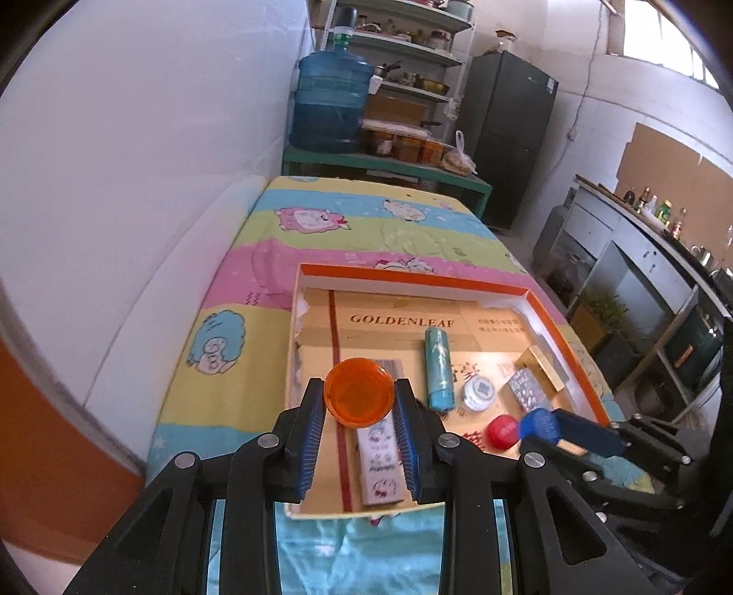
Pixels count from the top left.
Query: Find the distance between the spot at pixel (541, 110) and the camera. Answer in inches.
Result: 53.6 inches.
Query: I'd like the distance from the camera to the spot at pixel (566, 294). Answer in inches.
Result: 49.4 inches.
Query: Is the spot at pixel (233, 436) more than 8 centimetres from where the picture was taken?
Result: Yes.
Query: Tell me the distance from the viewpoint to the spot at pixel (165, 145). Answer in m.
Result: 0.141 metres.
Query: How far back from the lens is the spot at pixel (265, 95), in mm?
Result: 399 millimetres.
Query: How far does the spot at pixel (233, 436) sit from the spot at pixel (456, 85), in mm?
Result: 2321 millimetres.
